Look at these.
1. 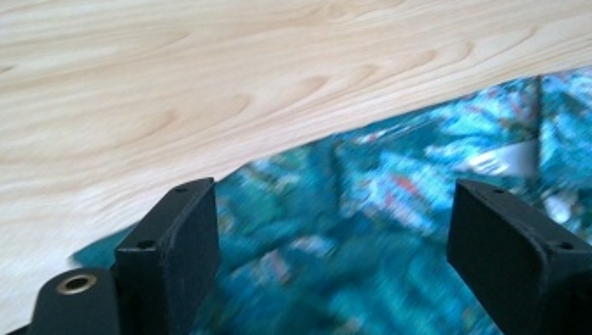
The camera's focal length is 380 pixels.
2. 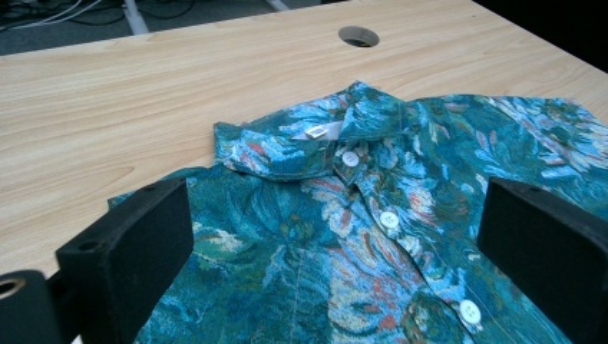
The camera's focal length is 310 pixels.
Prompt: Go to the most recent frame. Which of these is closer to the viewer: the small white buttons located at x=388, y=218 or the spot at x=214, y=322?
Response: The spot at x=214, y=322, it seems.

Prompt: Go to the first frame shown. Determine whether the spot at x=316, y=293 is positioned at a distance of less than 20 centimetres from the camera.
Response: yes

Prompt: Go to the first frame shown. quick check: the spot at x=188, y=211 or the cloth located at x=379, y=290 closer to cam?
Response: It looks like the spot at x=188, y=211 is nearer.

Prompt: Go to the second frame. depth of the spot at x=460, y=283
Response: Approximately 18.6 centimetres.

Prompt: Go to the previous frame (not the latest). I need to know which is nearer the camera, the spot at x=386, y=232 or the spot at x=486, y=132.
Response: Pretty sure it's the spot at x=386, y=232.

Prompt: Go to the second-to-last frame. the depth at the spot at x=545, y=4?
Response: Somewhere near 31.4 centimetres.

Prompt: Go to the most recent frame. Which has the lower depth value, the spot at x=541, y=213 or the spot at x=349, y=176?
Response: The spot at x=541, y=213 is closer.

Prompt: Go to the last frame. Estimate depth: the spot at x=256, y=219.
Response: I'd estimate 20.1 centimetres.

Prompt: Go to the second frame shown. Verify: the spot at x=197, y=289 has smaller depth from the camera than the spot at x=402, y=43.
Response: yes

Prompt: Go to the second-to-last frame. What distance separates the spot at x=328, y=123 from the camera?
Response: The camera is 21.7 centimetres from the spot at x=328, y=123.

